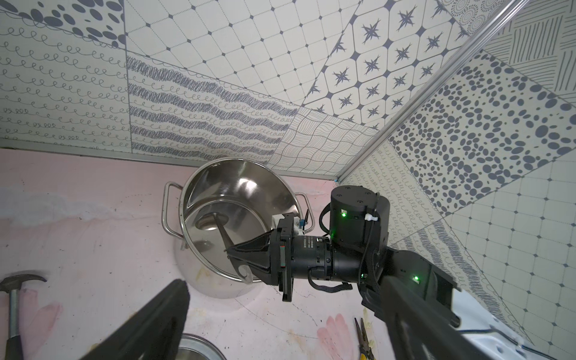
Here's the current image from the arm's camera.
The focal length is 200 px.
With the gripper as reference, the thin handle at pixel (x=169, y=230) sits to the left.
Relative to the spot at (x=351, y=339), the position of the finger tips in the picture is higher.
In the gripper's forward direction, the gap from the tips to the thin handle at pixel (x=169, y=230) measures 18 centimetres.
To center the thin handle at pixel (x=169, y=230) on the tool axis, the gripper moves 18 centimetres left and 13 centimetres down.
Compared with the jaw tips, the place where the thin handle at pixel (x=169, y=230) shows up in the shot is higher.
